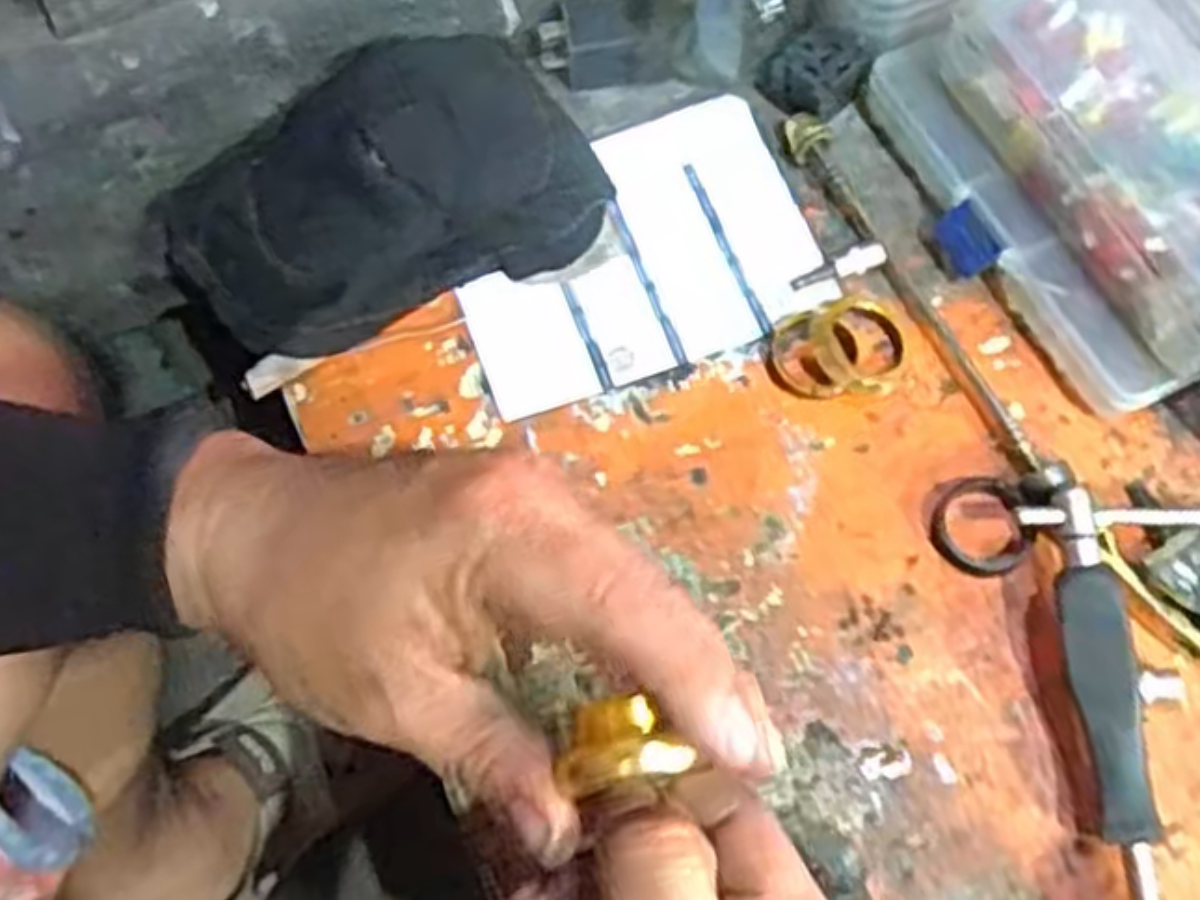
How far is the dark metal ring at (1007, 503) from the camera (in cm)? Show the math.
Endpoints: (927, 533), (1036, 534)
Actual size: about 3.8 cm
Apparent size = sqrt((1036 - 927)^2 + (534 - 533)^2) = 109 px
Focal length: about 1260 px
Depth = focal length * actual size / apparent size = 1260 * 3.8 / 109 = 43.9 cm
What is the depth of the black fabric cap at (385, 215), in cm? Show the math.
Endpoints: (171, 270), (573, 119)
Actual size: about 16.9 cm
Apparent size = sqrt((573 - 171)^2 + (270 - 119)^2) = 429 px
Depth = focal length * actual size / apparent size = 1260 * 16.9 / 429 = 49.6 cm
